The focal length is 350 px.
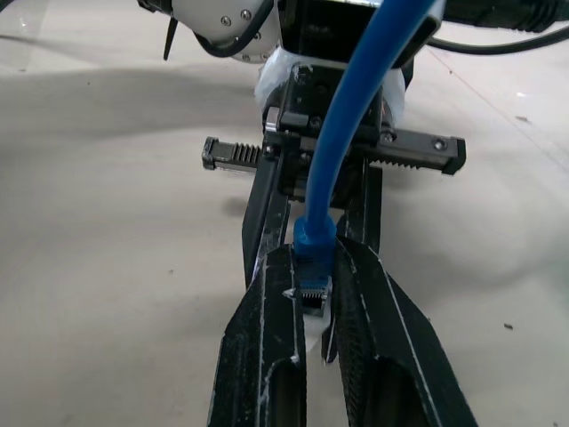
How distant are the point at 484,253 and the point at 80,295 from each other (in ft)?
0.579

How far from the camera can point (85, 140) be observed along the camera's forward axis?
0.185 metres

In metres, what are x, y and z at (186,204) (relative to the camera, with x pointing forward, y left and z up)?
(0.163, 0.043, 0.004)

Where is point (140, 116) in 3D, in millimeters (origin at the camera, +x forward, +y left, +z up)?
(205, 81, 57)

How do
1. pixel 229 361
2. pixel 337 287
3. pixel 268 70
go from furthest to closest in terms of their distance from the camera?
pixel 268 70
pixel 337 287
pixel 229 361

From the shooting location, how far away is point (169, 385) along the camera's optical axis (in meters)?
0.114

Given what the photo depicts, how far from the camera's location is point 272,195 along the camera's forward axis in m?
0.127

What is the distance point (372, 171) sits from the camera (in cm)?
13.3

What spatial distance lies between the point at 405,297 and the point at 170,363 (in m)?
0.086

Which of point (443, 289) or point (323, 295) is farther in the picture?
point (443, 289)

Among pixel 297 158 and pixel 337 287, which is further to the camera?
pixel 297 158

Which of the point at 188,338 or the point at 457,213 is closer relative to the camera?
the point at 188,338

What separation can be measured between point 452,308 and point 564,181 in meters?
0.138

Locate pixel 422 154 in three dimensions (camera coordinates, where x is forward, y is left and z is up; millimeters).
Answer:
(129, -53, 22)

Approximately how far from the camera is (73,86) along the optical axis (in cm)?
21.9

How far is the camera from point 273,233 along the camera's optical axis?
12.2 centimetres

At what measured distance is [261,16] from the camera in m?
0.178

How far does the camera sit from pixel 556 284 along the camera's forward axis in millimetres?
160

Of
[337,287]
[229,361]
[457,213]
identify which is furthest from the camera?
[457,213]

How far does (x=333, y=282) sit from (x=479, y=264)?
108 mm

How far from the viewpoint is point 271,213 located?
0.409 feet

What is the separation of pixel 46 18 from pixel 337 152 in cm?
31.8

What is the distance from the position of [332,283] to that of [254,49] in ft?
0.517
